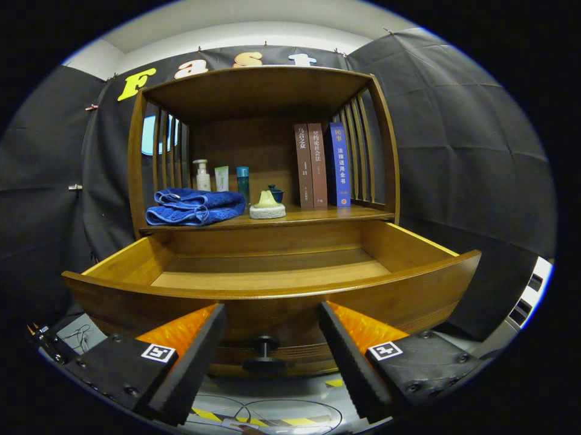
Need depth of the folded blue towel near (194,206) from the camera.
~35.5 cm
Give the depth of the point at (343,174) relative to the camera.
~50.9 cm
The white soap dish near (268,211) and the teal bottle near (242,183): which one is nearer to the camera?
The white soap dish
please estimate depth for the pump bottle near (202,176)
~55.3 cm
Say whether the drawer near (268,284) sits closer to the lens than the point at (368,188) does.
Yes
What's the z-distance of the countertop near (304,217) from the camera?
~37.1 cm
